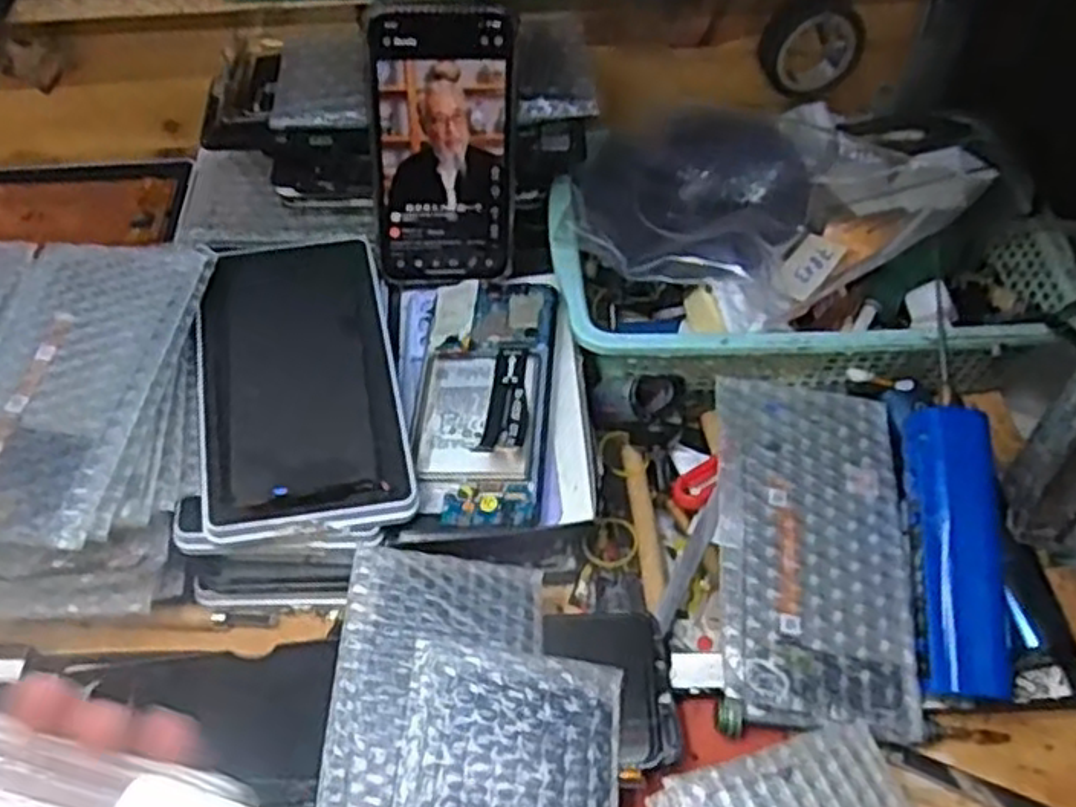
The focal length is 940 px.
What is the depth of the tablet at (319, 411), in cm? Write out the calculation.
Edges: (304, 245), (304, 532)
Real size across the view ≈ 14.9 cm
Apparent size = 532 - 245 = 287 px
Depth = focal length × real size / apparent size = 940 × 14.9 / 287 = 48.8 cm
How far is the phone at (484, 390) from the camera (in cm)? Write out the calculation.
Edges: (497, 283), (468, 528)
Real size across the view ≈ 12.9 cm
Apparent size = √((497 - 468)² + (528 - 283)²) = 247 px
Depth = focal length × real size / apparent size = 940 × 12.9 / 247 = 49.1 cm
